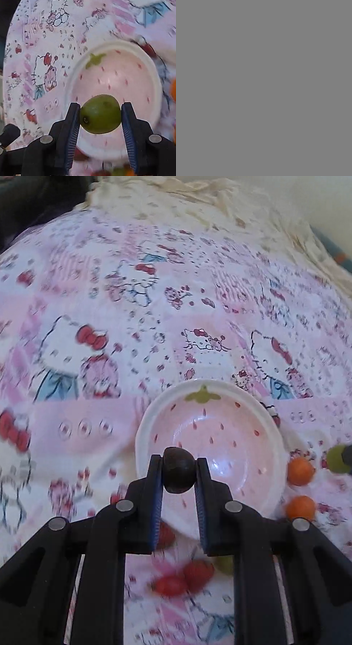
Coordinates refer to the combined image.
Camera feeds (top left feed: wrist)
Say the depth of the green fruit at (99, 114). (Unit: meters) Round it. 0.12 meters
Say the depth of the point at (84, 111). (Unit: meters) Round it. 0.13 meters
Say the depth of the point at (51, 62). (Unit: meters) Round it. 0.41 meters
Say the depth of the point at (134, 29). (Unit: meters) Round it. 0.25 meters
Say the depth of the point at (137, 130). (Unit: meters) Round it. 0.09 meters
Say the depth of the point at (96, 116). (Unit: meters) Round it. 0.12 meters
